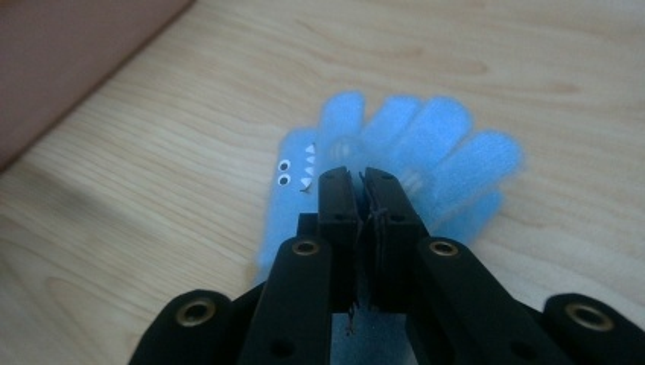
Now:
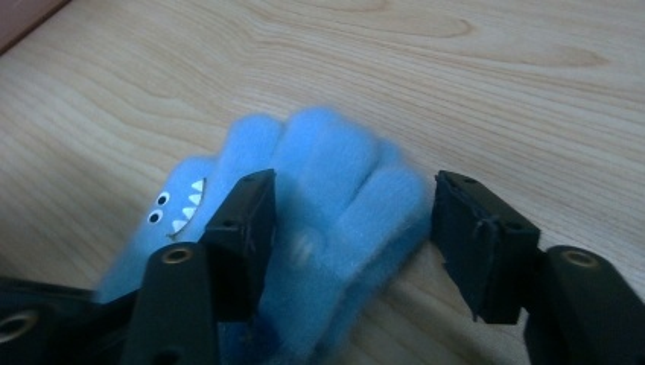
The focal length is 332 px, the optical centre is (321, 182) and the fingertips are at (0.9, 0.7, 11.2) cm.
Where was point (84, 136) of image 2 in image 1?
[197, 157]
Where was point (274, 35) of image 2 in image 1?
[339, 74]
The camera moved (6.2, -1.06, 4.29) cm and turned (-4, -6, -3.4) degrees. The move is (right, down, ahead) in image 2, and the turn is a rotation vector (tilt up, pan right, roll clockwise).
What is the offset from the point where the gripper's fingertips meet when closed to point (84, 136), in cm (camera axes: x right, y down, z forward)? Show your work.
Match in image 1: (197, 157)
Lens distortion: small
Without the rotation = (197, 157) rotated by (4, 6, 3.4) degrees = (237, 129)
Shift in x = 237 - 84 = 153 px
Pixels from centre = 237 - 321 = -84 px
Depth = (focal length · move right - pixels from centre · move ahead) / shift = (332 · 6.2 - (-84) · 4.29) / 153 = (2058.4 - (-360.36)) / 153 = 2418.76 / 153 = 15.8 cm
Right of the camera = (x - centre x) · depth / focal length = (84 - 321) · 15.8 / 332 = -11.3 cm
Down from the camera = (y - centre y) · depth / focal length = (136 - 182) · 15.8 / 332 = -2.2 cm
Offset = (right, down, depth) - fingertips = (-11.3, -2.2, 15.8) - (0.9, 0.7, 11.2) = (-12.2, -2.9, 4.6) cm
Between the fingers? no
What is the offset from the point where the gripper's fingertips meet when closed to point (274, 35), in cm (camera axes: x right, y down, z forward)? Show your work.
Match in image 1: (339, 74)
Lens distortion: small
Without the rotation = (339, 74) rotated by (4, 6, 3.4) degrees = (382, 49)
Shift in x = 382 - 274 = 108 px
Pixels from centre = 382 - 321 = 61 px
Depth = (focal length · move right - pixels from centre · move ahead) / shift = (332 · 6.2 - 61 · 4.29) / 108 = (2058.4 - 261.69) / 108 = 1796.71 / 108 = 16.6 cm
Right of the camera = (x - centre x) · depth / focal length = (274 - 321) · 16.6 / 332 = -2.4 cm
Down from the camera = (y - centre y) · depth / focal length = (35 - 182) · 16.6 / 332 = -7.4 cm
Offset = (right, down, depth) - fingertips = (-2.4, -7.4, 16.6) - (0.9, 0.7, 11.2) = (-3.3, -8.1, 5.4) cm
Between the fingers? no
